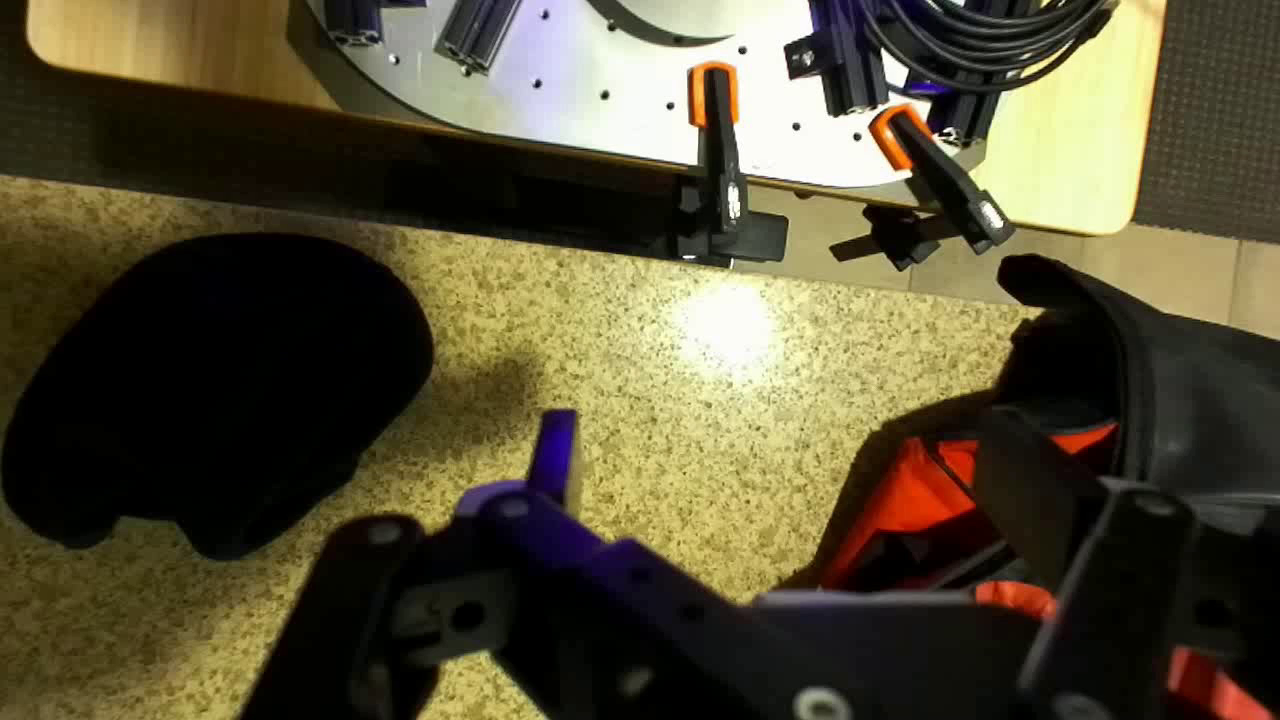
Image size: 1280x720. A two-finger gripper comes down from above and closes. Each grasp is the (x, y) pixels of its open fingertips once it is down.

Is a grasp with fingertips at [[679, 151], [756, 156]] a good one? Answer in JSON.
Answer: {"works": true}

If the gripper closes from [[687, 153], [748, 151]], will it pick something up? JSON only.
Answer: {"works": true}

